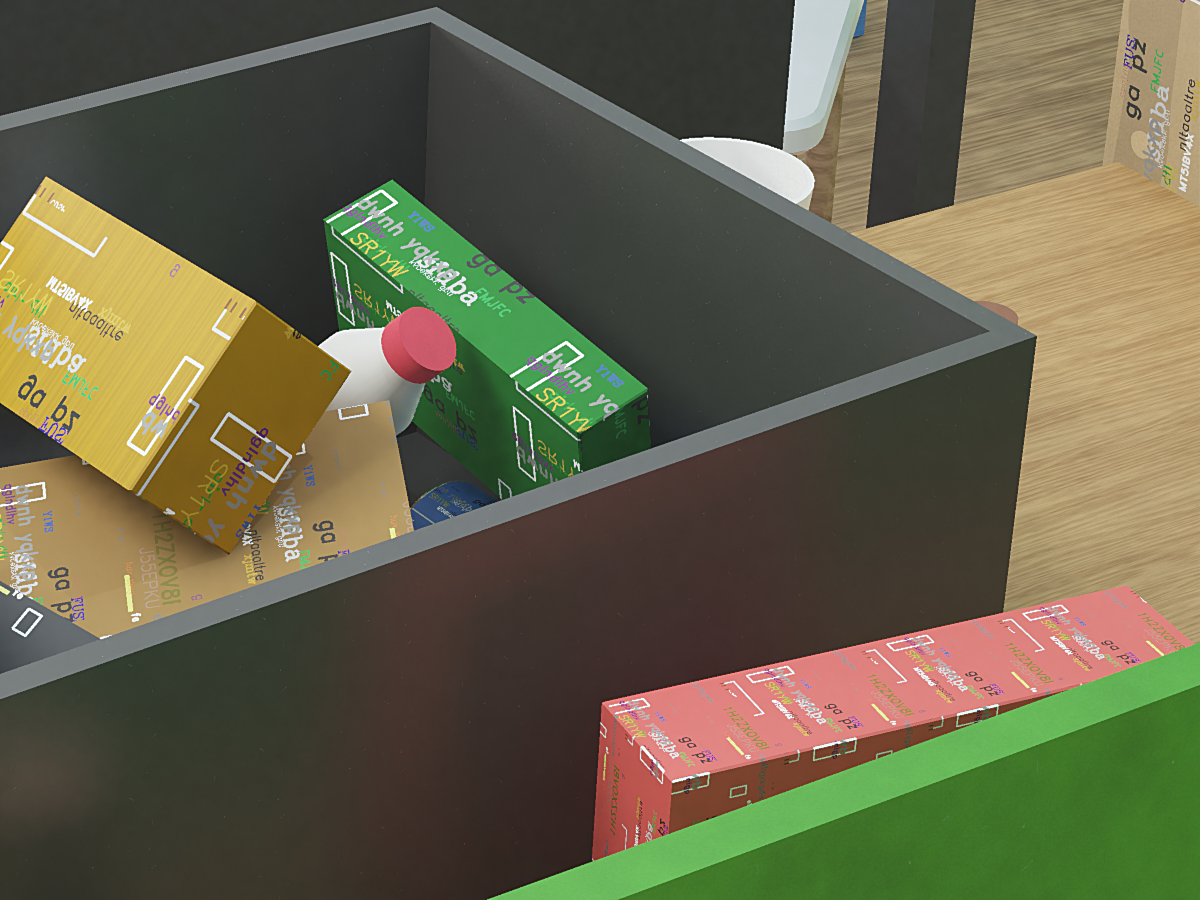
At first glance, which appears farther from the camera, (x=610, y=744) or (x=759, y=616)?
(x=759, y=616)

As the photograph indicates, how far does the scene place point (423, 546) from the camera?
4.413ft

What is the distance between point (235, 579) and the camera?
4.982ft

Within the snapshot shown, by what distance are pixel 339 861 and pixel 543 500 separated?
5.93 inches

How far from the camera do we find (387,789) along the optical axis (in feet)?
4.533

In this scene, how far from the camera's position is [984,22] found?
13.878ft

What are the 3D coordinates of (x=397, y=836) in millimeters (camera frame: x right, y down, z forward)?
(-74, 142, 1396)

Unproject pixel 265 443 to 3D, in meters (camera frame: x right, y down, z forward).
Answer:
(-0.134, -0.003, 1.518)

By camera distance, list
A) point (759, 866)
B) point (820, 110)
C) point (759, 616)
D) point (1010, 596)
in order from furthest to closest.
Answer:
point (820, 110), point (1010, 596), point (759, 616), point (759, 866)

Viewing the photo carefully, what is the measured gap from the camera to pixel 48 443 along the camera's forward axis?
5.654ft

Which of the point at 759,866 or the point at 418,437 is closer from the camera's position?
the point at 759,866

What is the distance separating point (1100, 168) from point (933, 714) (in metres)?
0.877

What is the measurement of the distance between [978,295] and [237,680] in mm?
820

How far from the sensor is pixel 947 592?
1.548 m

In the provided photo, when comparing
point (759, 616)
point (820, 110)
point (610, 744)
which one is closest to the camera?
point (610, 744)

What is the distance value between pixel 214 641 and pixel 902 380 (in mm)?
321

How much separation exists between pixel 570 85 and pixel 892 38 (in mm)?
1299

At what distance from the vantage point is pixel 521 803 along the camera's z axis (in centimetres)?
143.3

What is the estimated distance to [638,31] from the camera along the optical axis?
94.25 inches

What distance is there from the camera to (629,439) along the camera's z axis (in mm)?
1618

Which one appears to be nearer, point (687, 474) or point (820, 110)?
point (687, 474)

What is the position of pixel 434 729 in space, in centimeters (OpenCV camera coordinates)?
(-6.0, 10.2, 138.5)

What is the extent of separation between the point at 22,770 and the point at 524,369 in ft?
1.357
